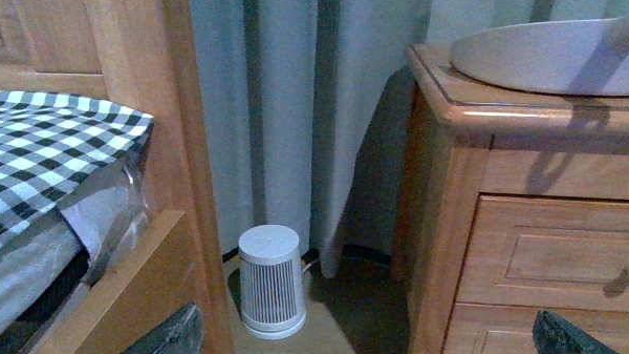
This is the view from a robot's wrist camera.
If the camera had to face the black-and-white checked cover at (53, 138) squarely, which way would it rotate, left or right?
Left
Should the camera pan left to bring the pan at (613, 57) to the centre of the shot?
No
